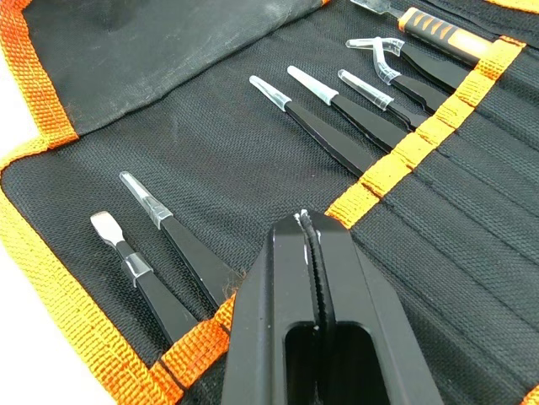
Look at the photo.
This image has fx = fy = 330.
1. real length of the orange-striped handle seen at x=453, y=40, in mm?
I'd put the orange-striped handle seen at x=453, y=40 at 39 mm.
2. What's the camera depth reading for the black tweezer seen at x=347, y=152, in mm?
The depth is 116 mm.
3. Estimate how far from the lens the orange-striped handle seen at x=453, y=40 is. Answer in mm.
Estimated at 136 mm.
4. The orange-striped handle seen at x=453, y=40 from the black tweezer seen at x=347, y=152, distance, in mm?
~73 mm
